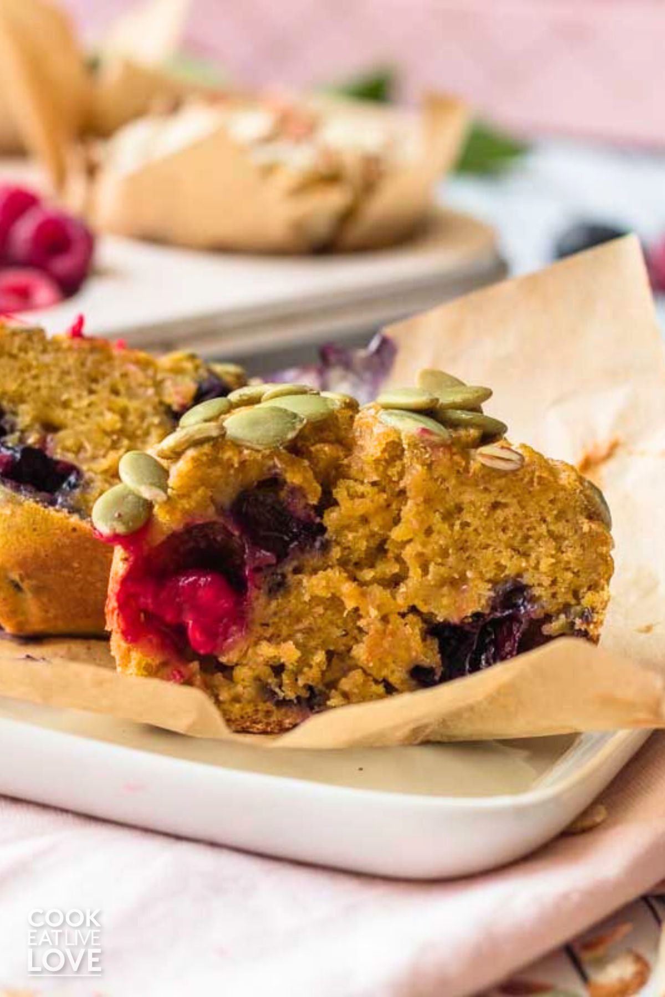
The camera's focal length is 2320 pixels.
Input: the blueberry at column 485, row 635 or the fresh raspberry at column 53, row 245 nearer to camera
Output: The blueberry, it seems.
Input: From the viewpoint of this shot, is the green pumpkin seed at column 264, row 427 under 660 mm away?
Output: yes
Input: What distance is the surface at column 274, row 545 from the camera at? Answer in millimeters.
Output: The depth is 330 mm.
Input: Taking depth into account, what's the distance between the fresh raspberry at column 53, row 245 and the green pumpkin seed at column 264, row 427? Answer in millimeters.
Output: It comes to 231 mm.
